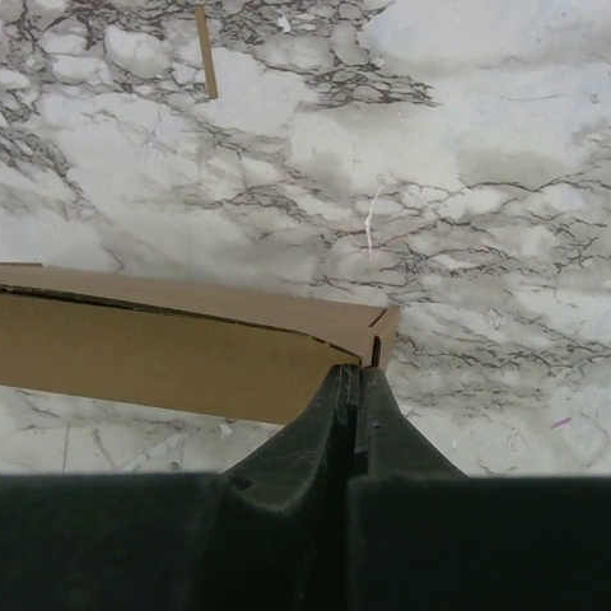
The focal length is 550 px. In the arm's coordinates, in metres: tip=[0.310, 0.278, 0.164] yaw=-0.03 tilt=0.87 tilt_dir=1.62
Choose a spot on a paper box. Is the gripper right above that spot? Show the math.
Paper box: pixel (204, 349)
Spot straight below the gripper: (397, 341)
Error right in the image ~ -0.049 m
Error up in the image ~ 0.007 m
Image right, in the arm's axes = (cos(yaw), sin(yaw)) = (cos(-0.03), sin(-0.03)) = (1.000, -0.030)
Image up, in the arm's axes = (-sin(yaw), cos(yaw)) = (0.030, 1.000)
Move = error right * image right + error up * image up = -0.049 * (1.000, -0.030) + 0.007 * (0.030, 1.000) = (-0.049, 0.008) m
Goal = tip + move = (0.310, 0.278) + (-0.049, 0.008) = (0.261, 0.286) m
Length of the move = sqrt((-0.049)**2 + 0.008**2) = 0.050 m
Lined up (within 0.02 m)? 0.050 >= 0.02, so no
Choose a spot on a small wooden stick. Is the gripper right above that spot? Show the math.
Small wooden stick: pixel (204, 32)
Spot straight below the gripper: (397, 341)
Error right in the image ~ -0.103 m
Error up in the image ~ 0.167 m
Image right, in the arm's axes = (cos(yaw), sin(yaw)) = (cos(-0.03), sin(-0.03)) = (1.000, -0.030)
Image up, in the arm's axes = (-sin(yaw), cos(yaw)) = (0.030, 1.000)
Move = error right * image right + error up * image up = -0.103 * (1.000, -0.030) + 0.167 * (0.030, 1.000) = (-0.098, 0.170) m
Goal = tip + move = (0.310, 0.278) + (-0.098, 0.170) = (0.212, 0.448) m
Length of the move = sqrt((-0.098)**2 + 0.170**2) = 0.196 m
Lined up (within 0.02 m)? 0.196 >= 0.02, so no
